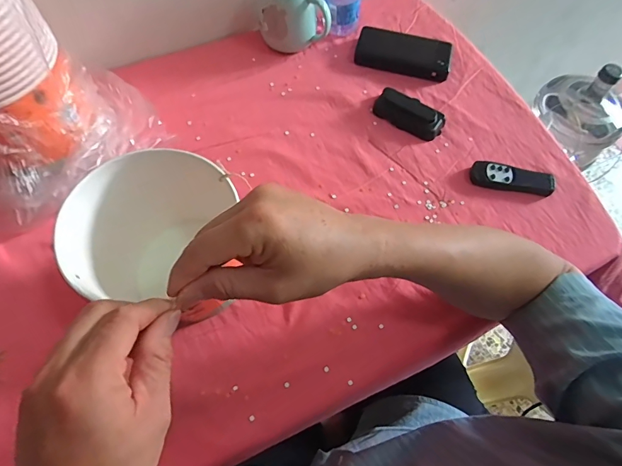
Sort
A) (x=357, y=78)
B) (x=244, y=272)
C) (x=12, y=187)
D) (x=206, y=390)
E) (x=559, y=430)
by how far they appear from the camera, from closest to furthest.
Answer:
1. (x=244, y=272)
2. (x=559, y=430)
3. (x=206, y=390)
4. (x=12, y=187)
5. (x=357, y=78)

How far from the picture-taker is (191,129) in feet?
1.93

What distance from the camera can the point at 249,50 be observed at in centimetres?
66.9

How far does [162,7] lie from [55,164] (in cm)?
30.3

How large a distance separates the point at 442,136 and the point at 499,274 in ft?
0.96

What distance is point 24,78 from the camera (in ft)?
1.39

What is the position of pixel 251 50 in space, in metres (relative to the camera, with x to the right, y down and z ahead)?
(-0.099, -0.312, 0.670)

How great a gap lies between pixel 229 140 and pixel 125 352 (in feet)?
1.30

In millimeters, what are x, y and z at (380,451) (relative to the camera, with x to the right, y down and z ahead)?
(78, 240, 419)

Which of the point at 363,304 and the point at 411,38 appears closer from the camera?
the point at 363,304

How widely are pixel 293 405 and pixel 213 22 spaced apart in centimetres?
61.6

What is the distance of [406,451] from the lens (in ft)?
1.37

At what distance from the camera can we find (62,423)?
21.0 centimetres

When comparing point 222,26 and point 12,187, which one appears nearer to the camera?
point 12,187

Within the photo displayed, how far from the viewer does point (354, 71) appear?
63.0cm

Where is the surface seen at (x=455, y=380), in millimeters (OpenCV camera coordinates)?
(257, 261, 663)

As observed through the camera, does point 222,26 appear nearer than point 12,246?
No

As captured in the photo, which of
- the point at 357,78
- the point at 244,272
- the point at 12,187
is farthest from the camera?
the point at 357,78

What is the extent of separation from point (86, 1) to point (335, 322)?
0.57 metres

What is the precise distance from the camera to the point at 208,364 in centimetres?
44.2

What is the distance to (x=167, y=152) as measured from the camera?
394 mm

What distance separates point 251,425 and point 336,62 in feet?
1.78

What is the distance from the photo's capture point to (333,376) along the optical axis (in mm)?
433
